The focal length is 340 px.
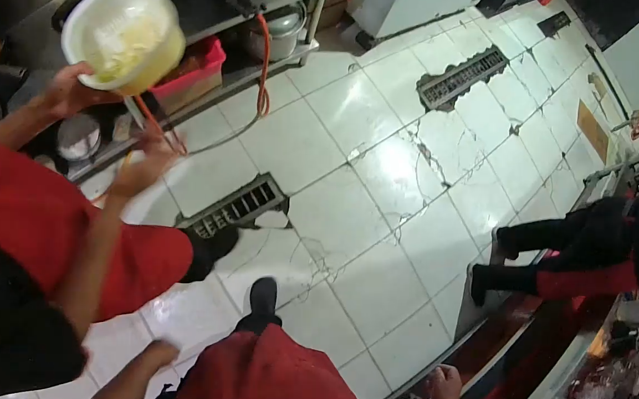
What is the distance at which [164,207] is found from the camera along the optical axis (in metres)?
1.44

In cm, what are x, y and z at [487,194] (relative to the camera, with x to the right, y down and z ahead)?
(100.3, -3.1, 185.8)

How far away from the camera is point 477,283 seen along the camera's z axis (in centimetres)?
172.3

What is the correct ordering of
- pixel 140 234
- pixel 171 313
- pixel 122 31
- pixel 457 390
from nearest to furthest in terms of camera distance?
1. pixel 122 31
2. pixel 457 390
3. pixel 140 234
4. pixel 171 313

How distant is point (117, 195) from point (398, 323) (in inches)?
57.03

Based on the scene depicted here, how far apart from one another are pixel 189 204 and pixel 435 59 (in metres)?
1.74

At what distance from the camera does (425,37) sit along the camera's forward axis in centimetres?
200.5

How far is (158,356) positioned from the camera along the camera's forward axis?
1.874 ft

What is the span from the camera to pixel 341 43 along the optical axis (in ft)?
5.98

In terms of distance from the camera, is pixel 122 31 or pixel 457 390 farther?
pixel 457 390

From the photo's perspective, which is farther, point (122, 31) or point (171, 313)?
point (171, 313)

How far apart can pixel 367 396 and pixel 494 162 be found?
4.953 ft

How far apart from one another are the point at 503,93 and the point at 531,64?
0.62 meters

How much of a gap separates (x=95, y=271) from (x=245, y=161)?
3.855 feet

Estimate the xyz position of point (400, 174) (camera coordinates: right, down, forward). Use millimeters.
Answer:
(426, -130, 1747)

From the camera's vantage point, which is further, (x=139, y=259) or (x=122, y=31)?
(x=139, y=259)

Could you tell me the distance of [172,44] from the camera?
48.3 centimetres

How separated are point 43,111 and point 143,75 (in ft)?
0.60

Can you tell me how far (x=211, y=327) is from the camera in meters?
1.34

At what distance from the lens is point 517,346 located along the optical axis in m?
1.26

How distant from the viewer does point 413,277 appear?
1.65 metres

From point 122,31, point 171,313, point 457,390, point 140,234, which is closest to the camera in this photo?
point 122,31

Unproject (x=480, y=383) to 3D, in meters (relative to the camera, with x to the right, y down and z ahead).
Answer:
(0.680, 0.712, 1.111)
